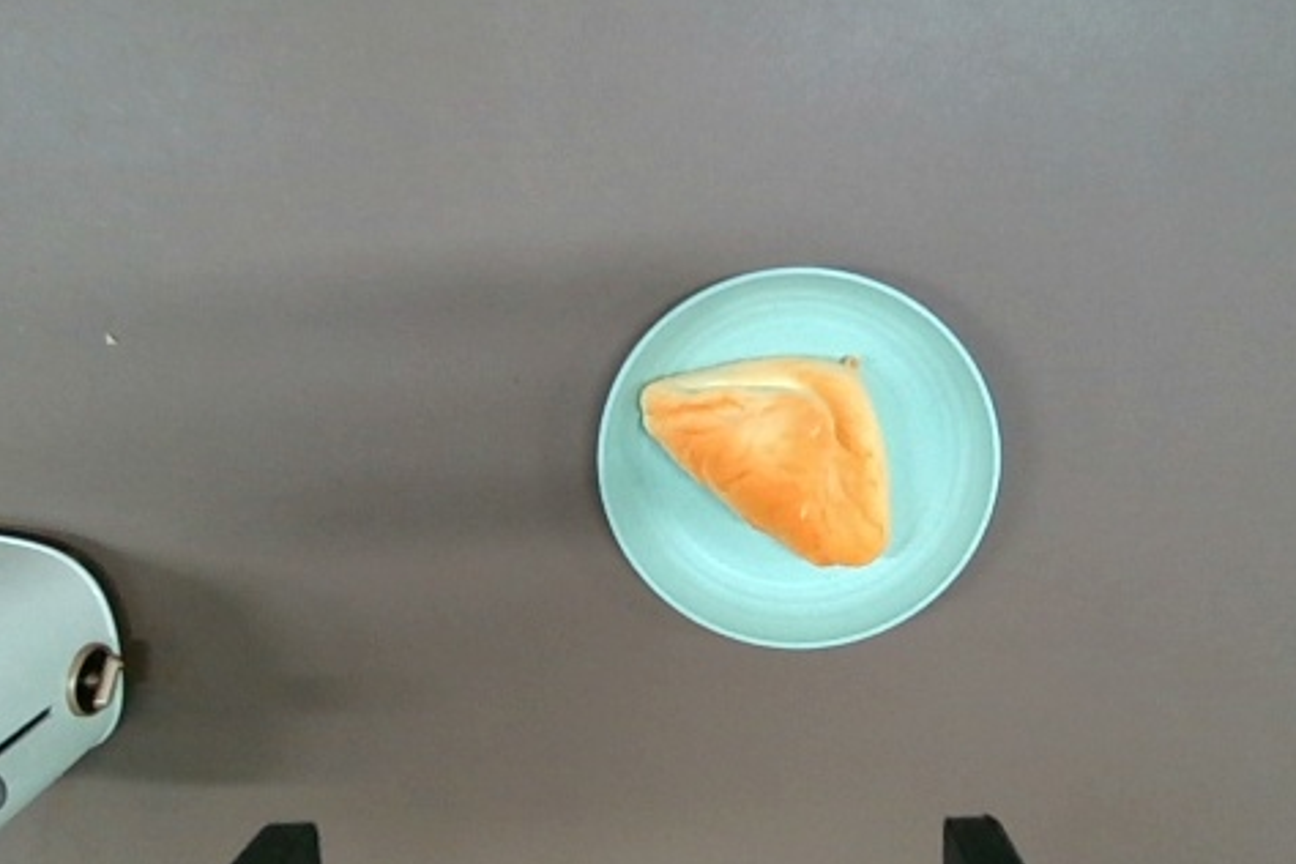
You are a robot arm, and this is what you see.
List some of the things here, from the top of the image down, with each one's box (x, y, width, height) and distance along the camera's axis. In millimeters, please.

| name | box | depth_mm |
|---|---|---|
| light blue plate | [599, 268, 402, 380] | 528 |
| bread slice | [640, 358, 251, 208] | 506 |

